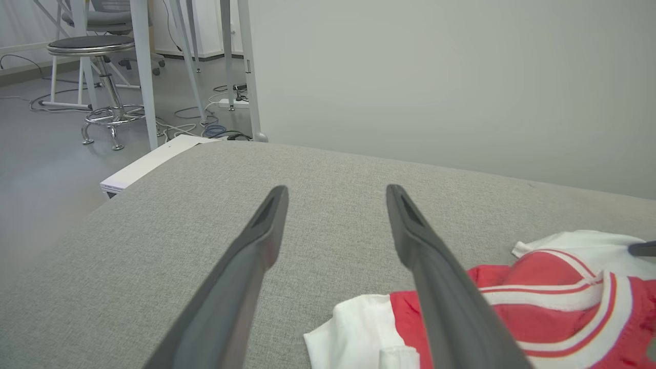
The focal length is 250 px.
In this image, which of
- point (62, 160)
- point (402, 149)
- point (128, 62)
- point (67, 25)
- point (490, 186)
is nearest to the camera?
point (490, 186)

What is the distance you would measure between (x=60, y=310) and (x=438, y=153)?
0.736m

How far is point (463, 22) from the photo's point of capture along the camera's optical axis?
505mm

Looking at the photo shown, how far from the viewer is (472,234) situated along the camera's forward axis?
11.63 inches

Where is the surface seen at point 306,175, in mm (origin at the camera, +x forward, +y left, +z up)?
(389, 32, 1)

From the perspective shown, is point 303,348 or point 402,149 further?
point 402,149

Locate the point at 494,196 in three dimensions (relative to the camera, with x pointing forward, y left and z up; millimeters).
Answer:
(371, -251, -31)

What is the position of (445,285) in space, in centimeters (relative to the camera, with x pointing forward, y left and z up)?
(6.4, -3.0, -2.8)

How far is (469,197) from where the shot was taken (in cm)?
36.3

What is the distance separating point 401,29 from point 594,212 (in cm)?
48.3

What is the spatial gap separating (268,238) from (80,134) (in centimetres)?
178.4

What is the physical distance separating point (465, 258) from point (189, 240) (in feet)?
0.989

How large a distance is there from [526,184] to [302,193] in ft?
1.282

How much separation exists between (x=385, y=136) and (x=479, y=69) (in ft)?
0.852

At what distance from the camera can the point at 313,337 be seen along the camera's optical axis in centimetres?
19.4

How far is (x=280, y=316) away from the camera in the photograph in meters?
0.212

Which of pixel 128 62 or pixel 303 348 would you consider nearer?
pixel 303 348

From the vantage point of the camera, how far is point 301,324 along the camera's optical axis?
20.7cm

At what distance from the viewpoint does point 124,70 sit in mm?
2071

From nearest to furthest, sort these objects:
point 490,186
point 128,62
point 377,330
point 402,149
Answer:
point 377,330
point 490,186
point 402,149
point 128,62

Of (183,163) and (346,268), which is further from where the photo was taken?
(183,163)

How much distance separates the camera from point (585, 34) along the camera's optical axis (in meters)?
0.458

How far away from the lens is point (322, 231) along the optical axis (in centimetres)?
29.1
